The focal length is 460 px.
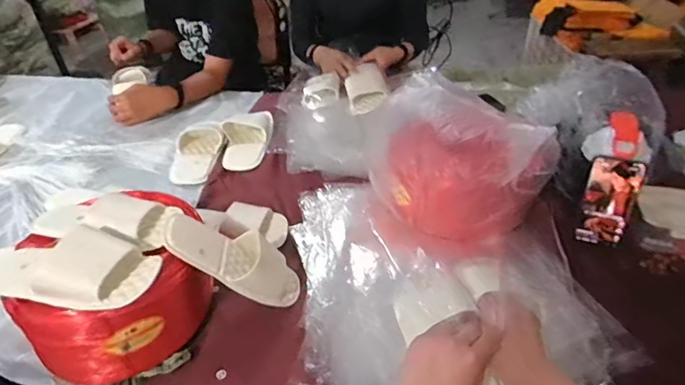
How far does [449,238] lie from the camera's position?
2.667 ft

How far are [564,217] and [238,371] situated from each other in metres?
0.702

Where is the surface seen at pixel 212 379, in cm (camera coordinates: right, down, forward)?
(-17.9, 25.8, 63.2)

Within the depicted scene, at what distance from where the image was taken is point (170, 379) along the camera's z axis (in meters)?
0.634

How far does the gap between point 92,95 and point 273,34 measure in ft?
2.956

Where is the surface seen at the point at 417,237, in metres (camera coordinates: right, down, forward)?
(0.138, 0.083, 0.844)

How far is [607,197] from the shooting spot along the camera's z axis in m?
0.770

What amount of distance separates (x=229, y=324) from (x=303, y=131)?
0.494 meters

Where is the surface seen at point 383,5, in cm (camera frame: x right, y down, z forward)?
(13.9, -62.9, 154.4)

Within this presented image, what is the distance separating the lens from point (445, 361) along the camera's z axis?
45.0cm

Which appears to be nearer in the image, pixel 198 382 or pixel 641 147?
pixel 198 382

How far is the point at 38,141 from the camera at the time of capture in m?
1.207

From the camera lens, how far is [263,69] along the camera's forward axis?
2.023m

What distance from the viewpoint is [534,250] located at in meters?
0.749

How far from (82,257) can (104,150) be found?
25.23 inches

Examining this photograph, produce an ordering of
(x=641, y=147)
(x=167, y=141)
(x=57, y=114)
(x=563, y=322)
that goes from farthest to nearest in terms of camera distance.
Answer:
(x=57, y=114) → (x=167, y=141) → (x=641, y=147) → (x=563, y=322)

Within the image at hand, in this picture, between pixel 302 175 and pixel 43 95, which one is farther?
pixel 43 95

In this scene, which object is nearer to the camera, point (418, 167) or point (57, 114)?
point (418, 167)

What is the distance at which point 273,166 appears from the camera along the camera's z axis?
3.431 feet

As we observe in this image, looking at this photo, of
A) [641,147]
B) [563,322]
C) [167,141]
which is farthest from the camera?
[167,141]

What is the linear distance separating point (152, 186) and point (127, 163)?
11.3 centimetres

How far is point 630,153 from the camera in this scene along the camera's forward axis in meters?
0.743

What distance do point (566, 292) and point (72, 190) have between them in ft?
3.293
